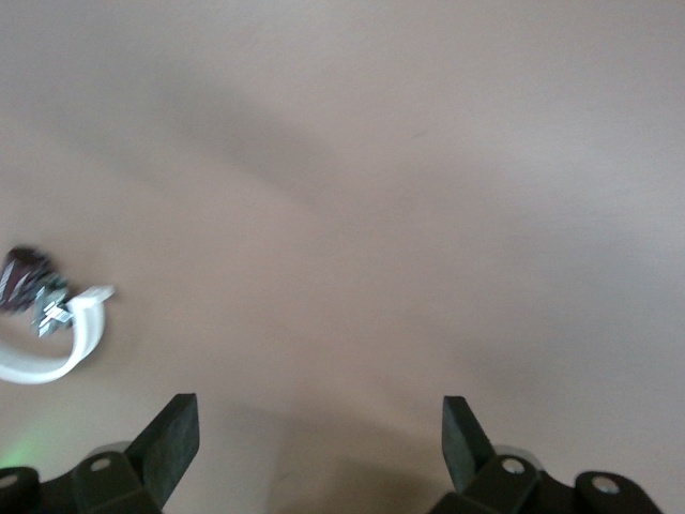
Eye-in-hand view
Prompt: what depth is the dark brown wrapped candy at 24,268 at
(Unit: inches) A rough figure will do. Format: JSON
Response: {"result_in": 14}

